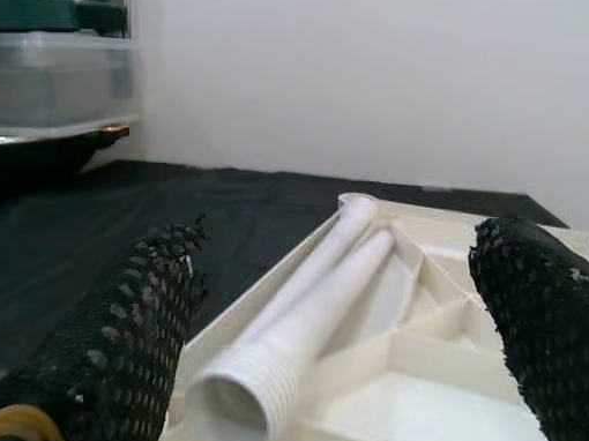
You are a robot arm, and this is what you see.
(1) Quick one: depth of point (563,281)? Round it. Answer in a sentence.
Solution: The distance between the lens and point (563,281) is 3 inches.
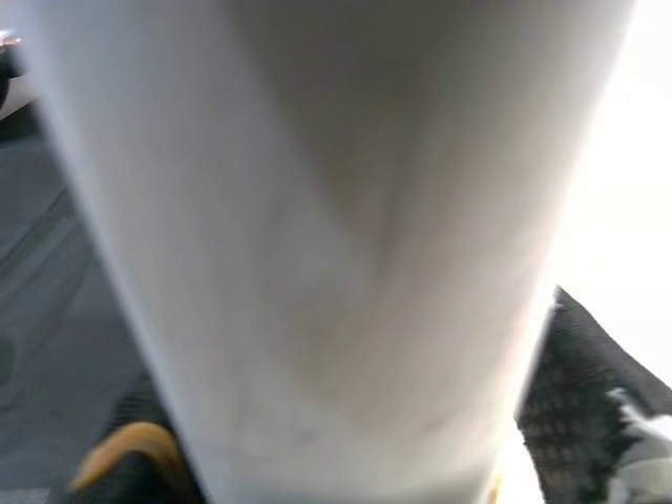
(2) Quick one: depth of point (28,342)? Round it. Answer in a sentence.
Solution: The distance between the lens and point (28,342) is 9 inches.
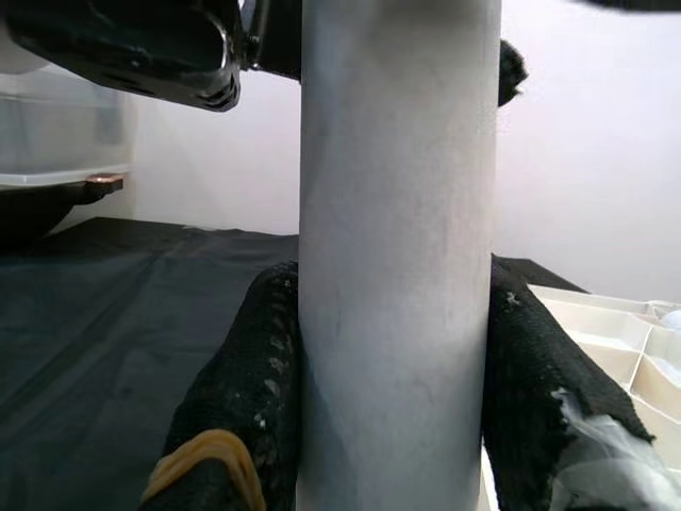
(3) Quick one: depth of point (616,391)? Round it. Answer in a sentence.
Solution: The distance between the lens and point (616,391) is 2 inches.
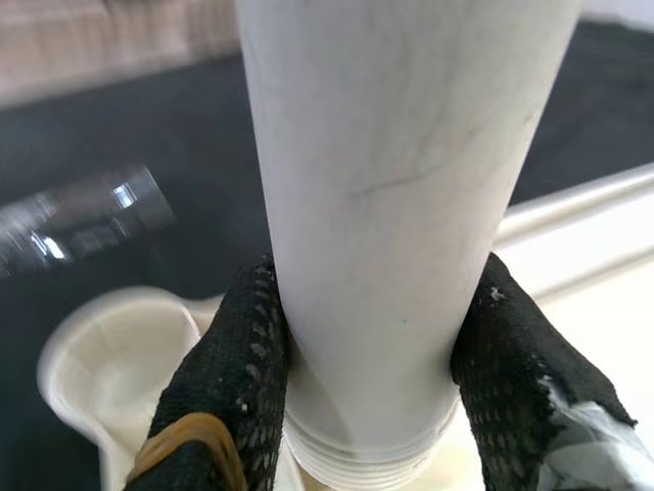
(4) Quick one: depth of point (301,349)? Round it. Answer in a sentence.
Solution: The distance between the lens and point (301,349) is 3 inches.
